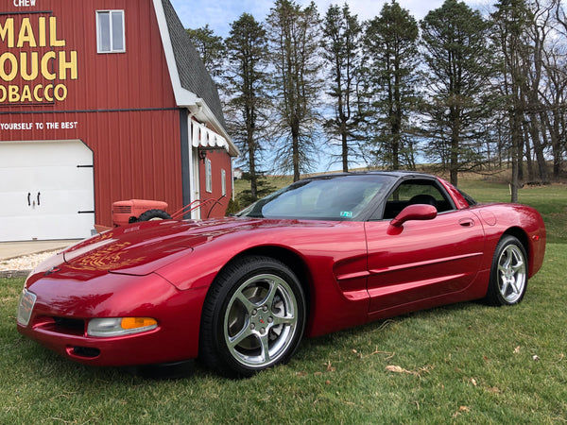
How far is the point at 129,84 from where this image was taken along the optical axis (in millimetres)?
9461

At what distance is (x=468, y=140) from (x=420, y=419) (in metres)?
24.0

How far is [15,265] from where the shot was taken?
5.79 m

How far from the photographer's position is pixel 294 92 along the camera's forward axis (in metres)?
25.5

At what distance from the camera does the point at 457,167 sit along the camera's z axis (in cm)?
2314

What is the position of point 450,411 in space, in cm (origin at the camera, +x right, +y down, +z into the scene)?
(76, 91, 191)

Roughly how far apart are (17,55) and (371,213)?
32.9 ft

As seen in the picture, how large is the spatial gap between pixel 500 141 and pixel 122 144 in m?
19.8

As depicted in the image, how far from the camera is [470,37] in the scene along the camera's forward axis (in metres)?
23.8

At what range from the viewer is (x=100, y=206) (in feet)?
31.5

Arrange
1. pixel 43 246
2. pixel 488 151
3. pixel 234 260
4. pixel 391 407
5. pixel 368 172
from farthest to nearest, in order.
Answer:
pixel 488 151 > pixel 43 246 > pixel 368 172 > pixel 234 260 > pixel 391 407

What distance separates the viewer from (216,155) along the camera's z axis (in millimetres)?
14664

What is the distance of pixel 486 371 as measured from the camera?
90.7 inches

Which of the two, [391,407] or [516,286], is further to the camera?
[516,286]

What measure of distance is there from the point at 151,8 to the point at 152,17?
205mm

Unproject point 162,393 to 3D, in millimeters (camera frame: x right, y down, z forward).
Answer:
(-603, 899, 2074)

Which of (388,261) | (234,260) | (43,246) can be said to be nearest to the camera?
(234,260)

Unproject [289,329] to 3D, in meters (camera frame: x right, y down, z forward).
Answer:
(0.04, 0.68, 2.43)

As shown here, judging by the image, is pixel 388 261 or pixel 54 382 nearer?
pixel 54 382

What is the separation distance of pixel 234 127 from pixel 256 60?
4623mm

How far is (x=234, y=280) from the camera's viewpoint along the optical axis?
220 centimetres

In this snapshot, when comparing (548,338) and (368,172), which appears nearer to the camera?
(548,338)

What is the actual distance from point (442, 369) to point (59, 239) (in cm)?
967
